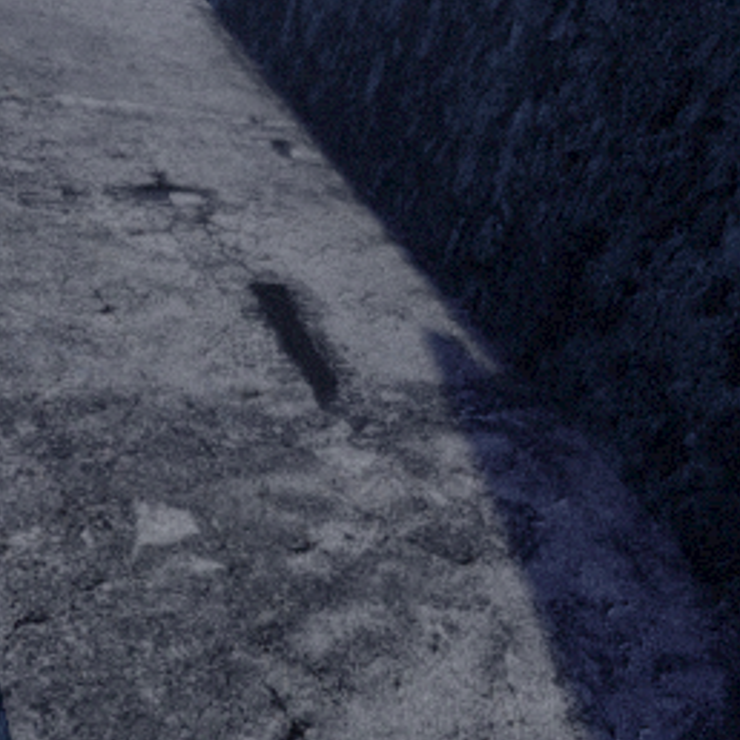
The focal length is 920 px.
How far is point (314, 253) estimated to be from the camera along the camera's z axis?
440 centimetres

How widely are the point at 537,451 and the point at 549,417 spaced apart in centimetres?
28

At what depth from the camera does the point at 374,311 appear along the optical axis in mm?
4171

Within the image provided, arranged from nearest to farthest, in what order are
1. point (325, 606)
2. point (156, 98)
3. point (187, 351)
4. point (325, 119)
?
point (325, 606) < point (187, 351) < point (156, 98) < point (325, 119)

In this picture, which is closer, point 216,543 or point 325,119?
point 216,543

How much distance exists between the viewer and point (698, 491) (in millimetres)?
3462

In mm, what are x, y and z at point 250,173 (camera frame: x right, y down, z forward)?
(-631, -1067, 4856)

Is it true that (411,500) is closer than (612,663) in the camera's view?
No

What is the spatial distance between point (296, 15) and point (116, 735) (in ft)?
15.6

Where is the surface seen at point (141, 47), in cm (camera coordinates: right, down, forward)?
(-145, -208, 575)

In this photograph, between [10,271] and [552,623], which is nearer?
[552,623]

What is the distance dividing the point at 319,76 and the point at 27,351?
3.13 m

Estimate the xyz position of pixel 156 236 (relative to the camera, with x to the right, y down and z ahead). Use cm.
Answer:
(-94, -60, 404)

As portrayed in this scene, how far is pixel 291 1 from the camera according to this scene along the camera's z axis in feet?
19.2

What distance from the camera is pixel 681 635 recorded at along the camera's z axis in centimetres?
318

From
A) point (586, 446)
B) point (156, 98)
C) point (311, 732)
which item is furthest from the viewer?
point (156, 98)

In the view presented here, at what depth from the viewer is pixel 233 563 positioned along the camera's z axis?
2766mm

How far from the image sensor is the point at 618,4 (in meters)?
3.61

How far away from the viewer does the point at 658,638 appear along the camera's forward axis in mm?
3129

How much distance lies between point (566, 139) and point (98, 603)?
8.70 feet

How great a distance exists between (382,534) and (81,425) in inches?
40.8

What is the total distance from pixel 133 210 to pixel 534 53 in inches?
76.7

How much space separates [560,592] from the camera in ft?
10.3
